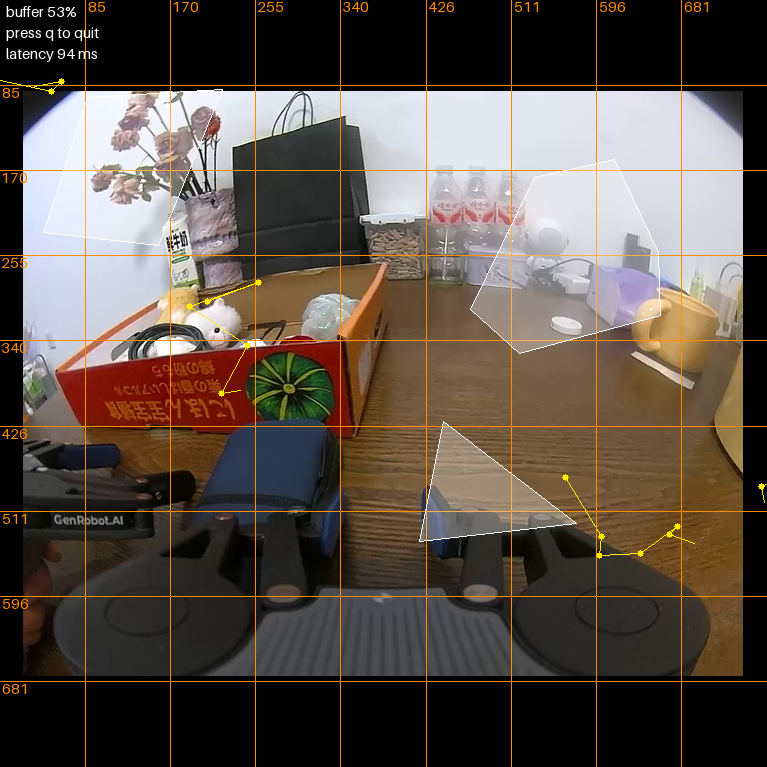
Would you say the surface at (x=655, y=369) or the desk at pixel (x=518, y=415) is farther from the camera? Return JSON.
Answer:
{"value": "surface at (x=655, y=369)"}
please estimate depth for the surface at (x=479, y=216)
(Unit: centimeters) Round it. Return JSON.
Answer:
{"value_cm": 53}
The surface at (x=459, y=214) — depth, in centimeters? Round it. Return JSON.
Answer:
{"value_cm": 53}
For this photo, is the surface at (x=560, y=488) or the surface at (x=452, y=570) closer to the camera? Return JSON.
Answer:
{"value": "surface at (x=452, y=570)"}
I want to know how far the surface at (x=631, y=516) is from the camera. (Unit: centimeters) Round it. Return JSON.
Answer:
{"value_cm": 15}
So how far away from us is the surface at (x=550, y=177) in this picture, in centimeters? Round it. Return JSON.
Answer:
{"value_cm": 48}
